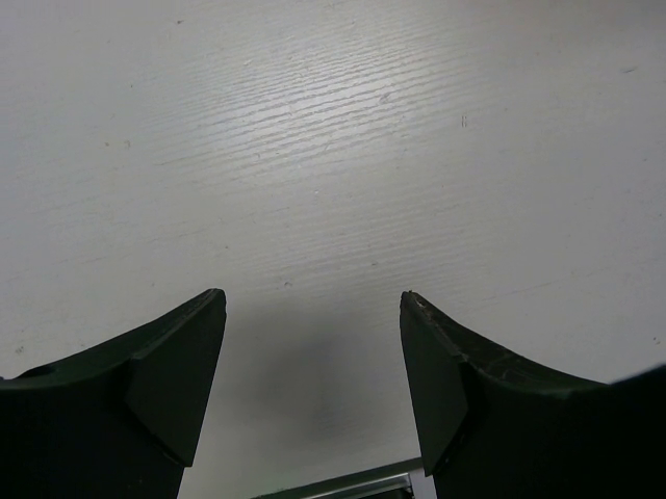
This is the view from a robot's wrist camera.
1. Depth estimate for the spot at (x=435, y=219), please. Use a full sentence.
Looking through the camera, the spot at (x=435, y=219) is about 24.6 cm away.
2. closer to camera: the spot at (x=566, y=84) or the spot at (x=95, y=457)? Use a full sentence.
Checking the spot at (x=566, y=84) against the spot at (x=95, y=457), the one with less depth is the spot at (x=95, y=457).
3. Estimate, in the real 3D scene, the distance from the spot at (x=483, y=262) to the spot at (x=628, y=341). Use a full sentence.
Taking depth into account, the spot at (x=483, y=262) and the spot at (x=628, y=341) are 11.1 cm apart.
